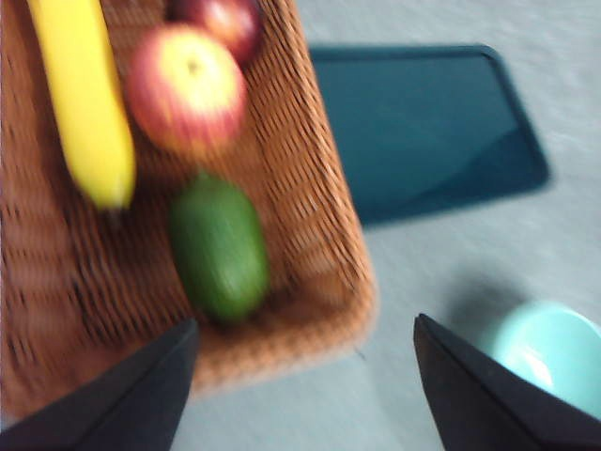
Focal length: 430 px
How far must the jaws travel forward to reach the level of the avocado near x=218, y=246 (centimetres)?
Estimated 11.3 cm.
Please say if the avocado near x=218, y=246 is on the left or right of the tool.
Should be left.
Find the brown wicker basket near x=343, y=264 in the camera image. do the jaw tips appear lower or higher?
In the camera image, the jaw tips appear lower than the brown wicker basket near x=343, y=264.
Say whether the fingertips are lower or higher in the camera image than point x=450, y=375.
The fingertips are higher in the camera image.
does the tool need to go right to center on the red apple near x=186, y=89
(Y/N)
N
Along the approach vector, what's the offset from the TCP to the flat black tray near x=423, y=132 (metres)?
Roughly 0.292 m.
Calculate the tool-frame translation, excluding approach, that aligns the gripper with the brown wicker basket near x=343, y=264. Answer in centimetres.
Move the gripper 2.1 cm to the right and 4.2 cm down.
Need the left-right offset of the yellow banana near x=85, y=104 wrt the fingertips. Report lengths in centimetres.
Estimate: 12.6 cm to the left.
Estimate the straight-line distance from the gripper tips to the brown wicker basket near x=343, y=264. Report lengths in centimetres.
That's about 13.9 cm.
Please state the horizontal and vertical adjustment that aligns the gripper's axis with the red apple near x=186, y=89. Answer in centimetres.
To center the red apple near x=186, y=89 on the tool axis, the gripper moves 6.9 cm to the left and 5.9 cm up.
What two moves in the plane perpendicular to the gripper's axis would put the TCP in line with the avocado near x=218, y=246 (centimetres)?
The sideways and vertical offset from the gripper's axis to the avocado near x=218, y=246 is 5.1 cm to the left and 2.3 cm down.
